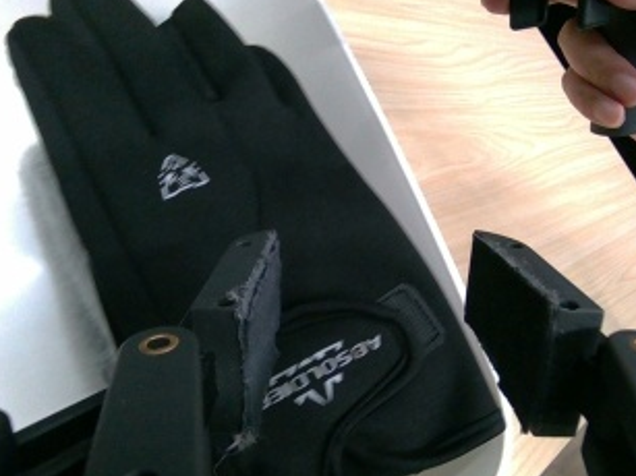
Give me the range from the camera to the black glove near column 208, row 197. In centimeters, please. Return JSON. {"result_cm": 14.6}
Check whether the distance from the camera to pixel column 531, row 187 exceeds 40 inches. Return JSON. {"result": false}
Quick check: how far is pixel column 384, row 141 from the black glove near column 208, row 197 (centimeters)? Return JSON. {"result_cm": 9.2}
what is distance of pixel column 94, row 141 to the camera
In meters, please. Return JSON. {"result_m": 0.146}
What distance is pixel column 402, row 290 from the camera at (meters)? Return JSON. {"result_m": 0.153}
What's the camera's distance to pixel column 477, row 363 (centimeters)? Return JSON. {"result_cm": 15.0}
